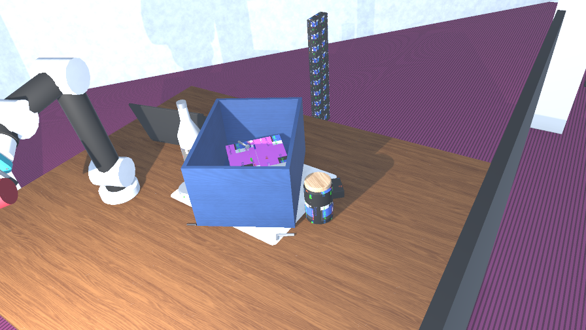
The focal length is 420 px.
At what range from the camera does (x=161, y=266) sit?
117.6cm

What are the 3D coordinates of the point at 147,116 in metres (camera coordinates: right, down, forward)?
(-0.538, -0.180, 1.569)

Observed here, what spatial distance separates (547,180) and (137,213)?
6.715 ft

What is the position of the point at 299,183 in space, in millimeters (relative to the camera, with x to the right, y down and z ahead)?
(22, 59, 1385)

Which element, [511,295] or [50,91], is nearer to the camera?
[50,91]

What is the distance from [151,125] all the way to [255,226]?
0.640 meters

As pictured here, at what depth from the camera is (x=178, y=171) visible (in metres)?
1.523

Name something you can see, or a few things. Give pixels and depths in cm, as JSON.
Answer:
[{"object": "jar", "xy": [318, 198], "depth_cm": 119.2}, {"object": "book", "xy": [258, 152], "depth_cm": 144.3}]

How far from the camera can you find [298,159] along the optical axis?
4.407 ft

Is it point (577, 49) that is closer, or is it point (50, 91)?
point (50, 91)

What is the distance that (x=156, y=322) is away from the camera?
1.035 meters

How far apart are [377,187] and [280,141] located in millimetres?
366

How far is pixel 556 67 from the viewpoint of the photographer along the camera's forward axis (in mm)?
2382

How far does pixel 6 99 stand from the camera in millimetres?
1048

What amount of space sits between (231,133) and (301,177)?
319mm

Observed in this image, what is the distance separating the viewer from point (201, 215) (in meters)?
1.266

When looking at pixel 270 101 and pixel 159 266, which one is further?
pixel 270 101

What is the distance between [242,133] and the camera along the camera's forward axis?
1544 mm
